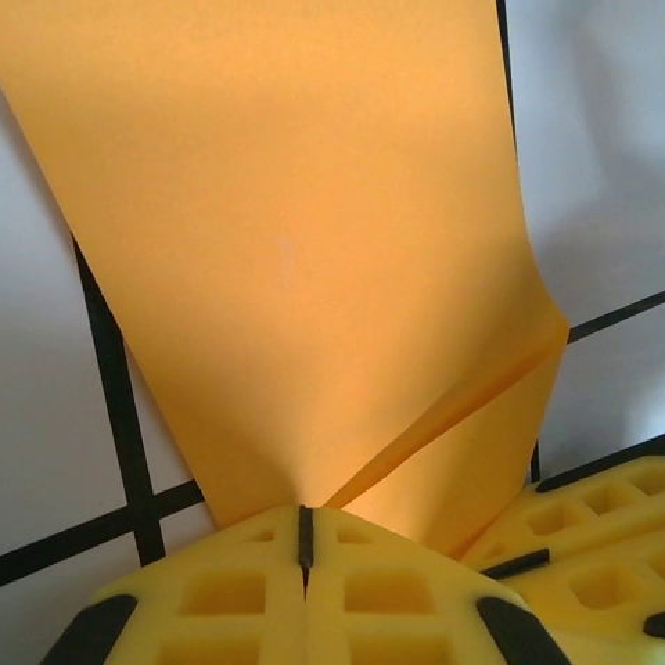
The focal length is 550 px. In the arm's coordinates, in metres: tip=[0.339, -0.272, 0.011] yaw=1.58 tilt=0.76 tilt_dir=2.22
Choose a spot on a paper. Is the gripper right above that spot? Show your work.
Paper: pixel (301, 250)
Going straight down, the gripper lands at: (295, 529)
Offset right in the image ~ 0.000 m
Offset up in the image ~ 0.049 m
Image right, in the arm's axes = (cos(yaw), sin(yaw)) = (cos(1.58), sin(1.58)) = (-0.009, 1.000)
Image up, in the arm's axes = (-sin(yaw), cos(yaw)) = (-1.000, -0.009)
Move = offset right * image right + offset up * image up = 0.000 * (-0.009, 1.000) + 0.049 * (-1.000, -0.009) = (-0.049, 0.000) m
Target = tip + move = (0.339, -0.272) + (-0.049, 0.000) = (0.290, -0.272) m
Distance to move = sqrt((-0.049)**2 + 0.000**2) = 0.049 m
Lined up (within 0.02 m)? 0.049 >= 0.02, so no
